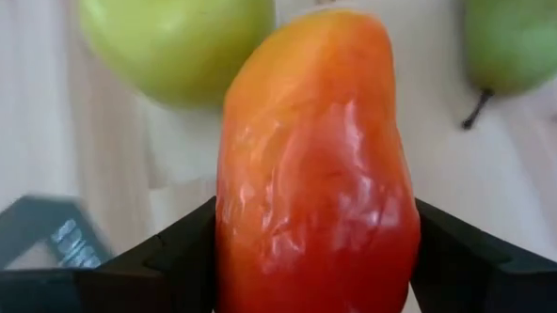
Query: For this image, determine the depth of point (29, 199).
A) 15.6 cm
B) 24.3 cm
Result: A) 15.6 cm
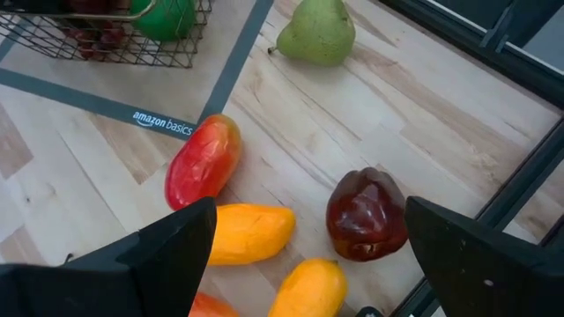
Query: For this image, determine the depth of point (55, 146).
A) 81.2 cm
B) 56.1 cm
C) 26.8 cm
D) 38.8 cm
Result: D) 38.8 cm
